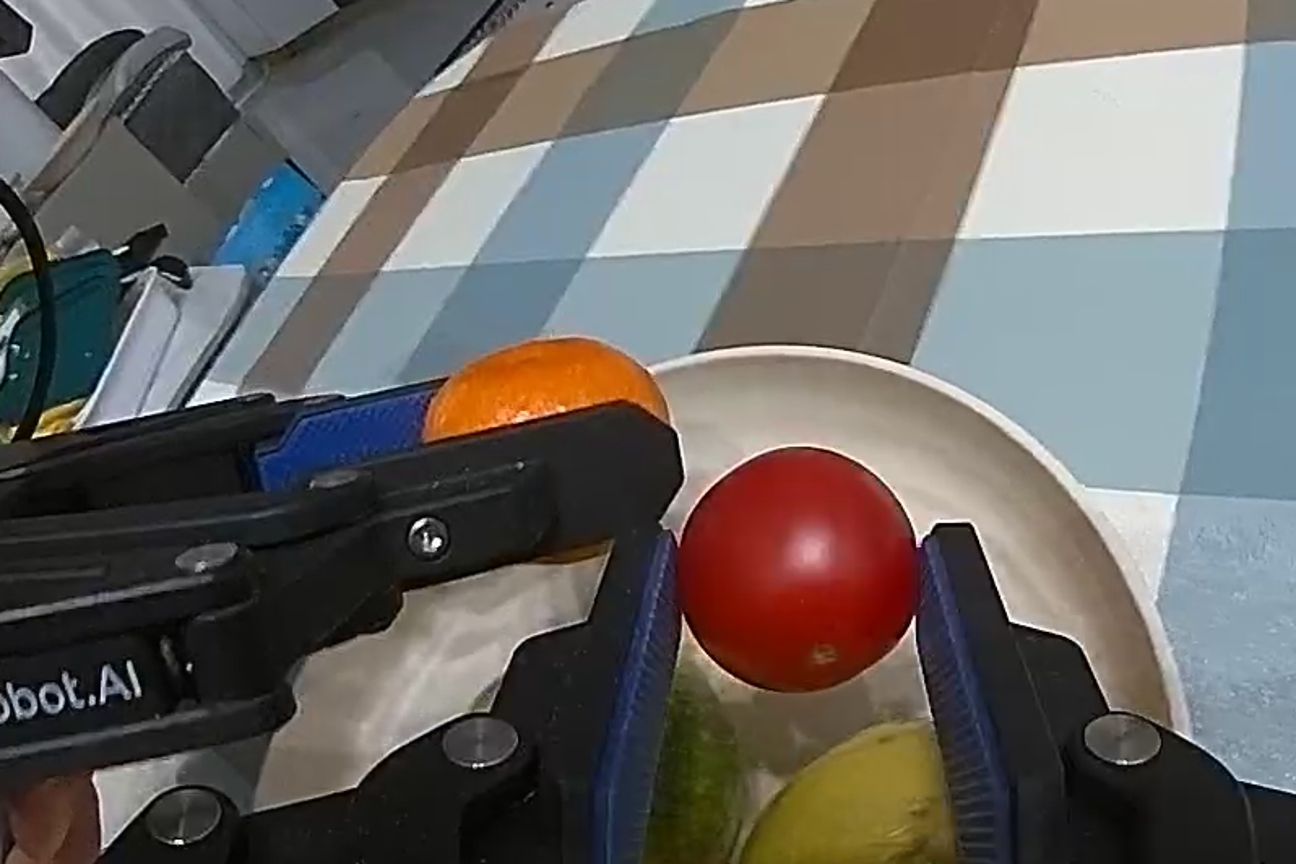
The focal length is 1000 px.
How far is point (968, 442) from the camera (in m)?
0.17
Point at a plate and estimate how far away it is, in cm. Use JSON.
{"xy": [1090, 520], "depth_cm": 14.2}
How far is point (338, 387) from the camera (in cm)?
34.8
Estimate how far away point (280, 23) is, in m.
3.03
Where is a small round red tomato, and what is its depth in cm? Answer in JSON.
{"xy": [798, 593], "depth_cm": 11.5}
